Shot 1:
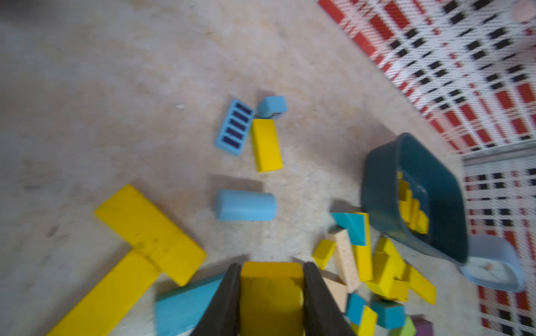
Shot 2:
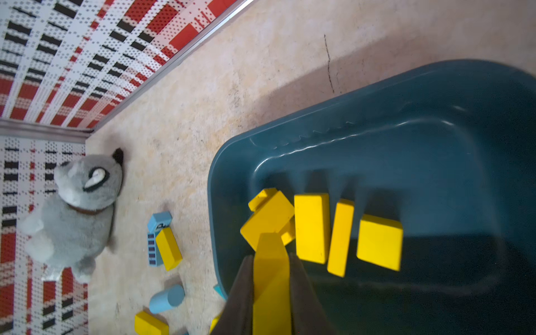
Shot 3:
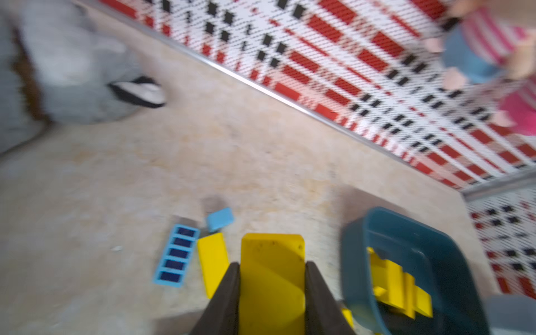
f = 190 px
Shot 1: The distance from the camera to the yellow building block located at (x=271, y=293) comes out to 8 centimetres.
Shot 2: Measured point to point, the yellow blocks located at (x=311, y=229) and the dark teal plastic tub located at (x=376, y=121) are 11 centimetres apart.
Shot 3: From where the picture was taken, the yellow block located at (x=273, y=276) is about 8 centimetres away.
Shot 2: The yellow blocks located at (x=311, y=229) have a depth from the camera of 18 centimetres.
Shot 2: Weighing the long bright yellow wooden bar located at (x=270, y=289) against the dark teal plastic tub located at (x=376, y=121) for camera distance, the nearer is the long bright yellow wooden bar.
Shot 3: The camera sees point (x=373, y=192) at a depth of 42 centimetres.
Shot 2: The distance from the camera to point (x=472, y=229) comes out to 14 centimetres.
